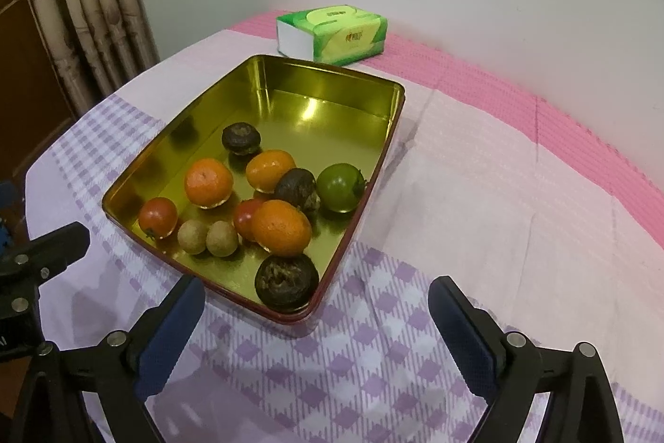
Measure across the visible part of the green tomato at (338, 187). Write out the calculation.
Real span ≈ 3.7 cm
Endpoints: (328, 209), (350, 164)
Span in the image = sqrt((350 - 328)^2 + (209 - 164)^2) = 50 px
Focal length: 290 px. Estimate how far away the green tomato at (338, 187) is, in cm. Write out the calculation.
Distance from the camera = focal length * real span / span in the image = 290 * 3.7 / 50 = 21.5 cm
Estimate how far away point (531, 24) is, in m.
0.29
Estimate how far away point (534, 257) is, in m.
0.20
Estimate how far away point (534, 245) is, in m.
0.20
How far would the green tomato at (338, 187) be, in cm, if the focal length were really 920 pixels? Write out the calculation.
Distance from the camera = focal length * real span / span in the image = 920 * 3.7 / 50 = 68.1 cm
